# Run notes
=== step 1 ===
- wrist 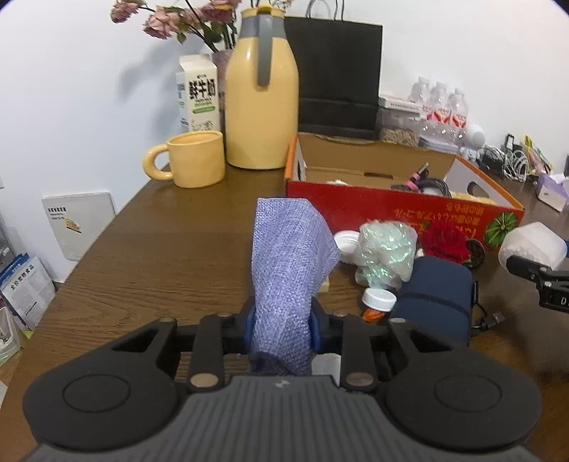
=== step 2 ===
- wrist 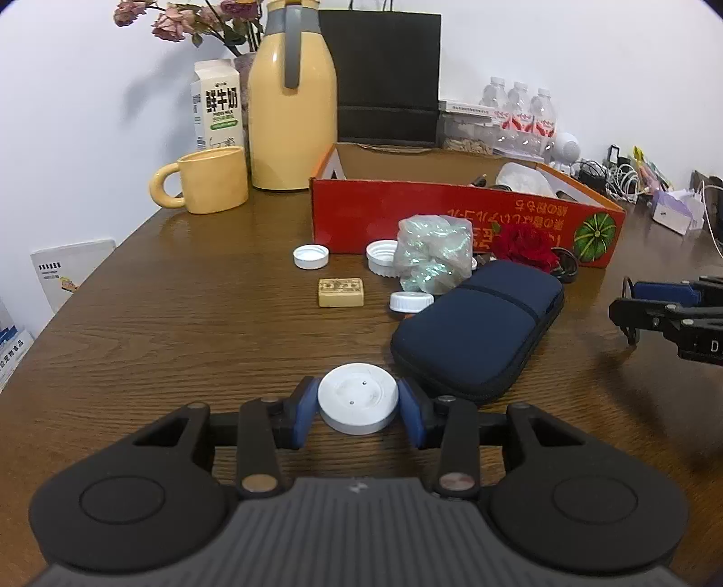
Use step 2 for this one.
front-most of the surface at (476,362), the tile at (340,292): surface at (476,362)
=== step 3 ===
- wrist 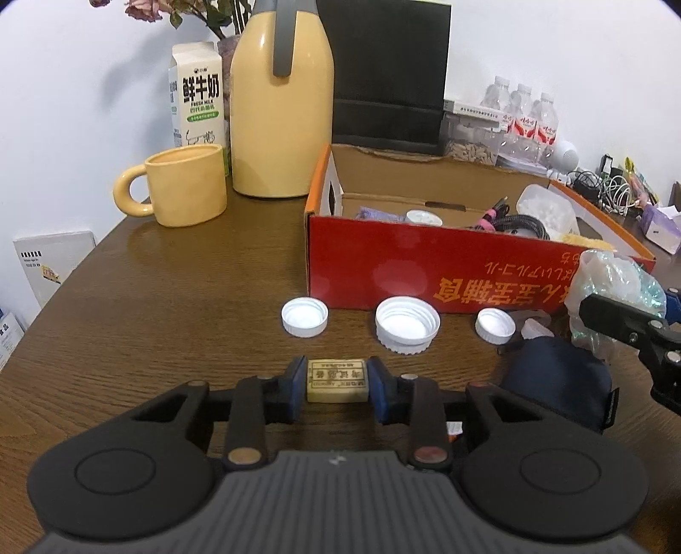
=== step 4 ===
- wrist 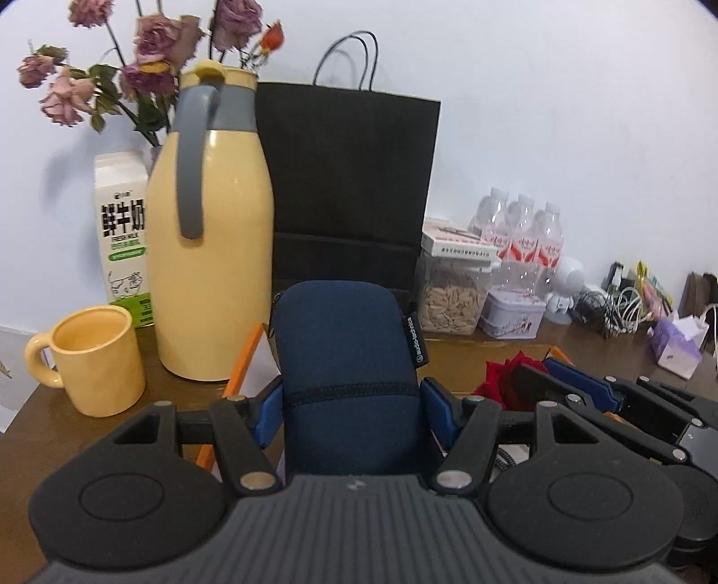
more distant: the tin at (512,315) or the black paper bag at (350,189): tin
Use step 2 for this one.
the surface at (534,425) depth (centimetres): 8.4
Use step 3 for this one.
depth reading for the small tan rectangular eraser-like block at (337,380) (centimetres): 15.2
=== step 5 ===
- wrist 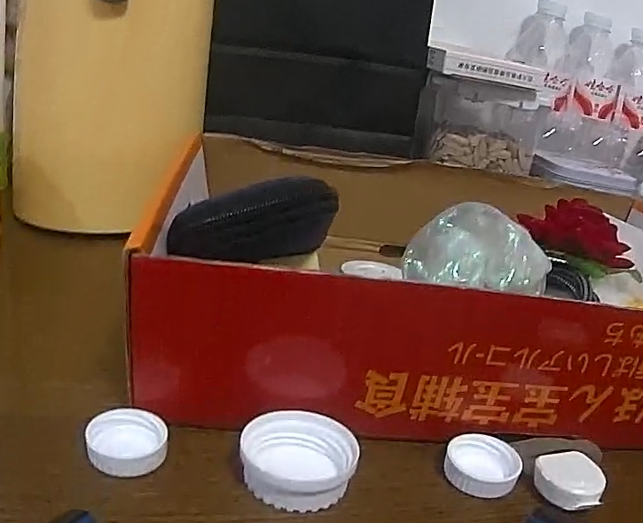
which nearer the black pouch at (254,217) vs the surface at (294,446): surface at (294,446)
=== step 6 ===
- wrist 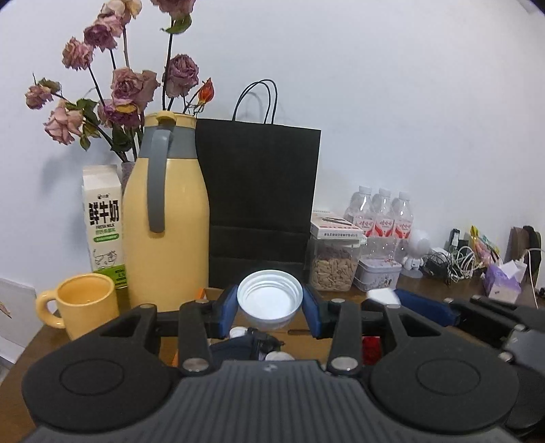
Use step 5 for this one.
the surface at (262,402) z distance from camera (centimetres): 24.4
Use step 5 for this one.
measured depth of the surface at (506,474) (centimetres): 23.2
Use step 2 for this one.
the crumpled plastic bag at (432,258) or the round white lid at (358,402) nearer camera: round white lid
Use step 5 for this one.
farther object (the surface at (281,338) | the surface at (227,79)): surface at (227,79)
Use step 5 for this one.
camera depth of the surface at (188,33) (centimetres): 41.8
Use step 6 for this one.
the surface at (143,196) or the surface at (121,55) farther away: surface at (121,55)
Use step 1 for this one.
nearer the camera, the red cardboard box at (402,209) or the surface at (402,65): red cardboard box at (402,209)
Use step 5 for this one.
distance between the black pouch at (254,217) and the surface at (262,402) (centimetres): 7.8
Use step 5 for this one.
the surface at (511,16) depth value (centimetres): 68.4
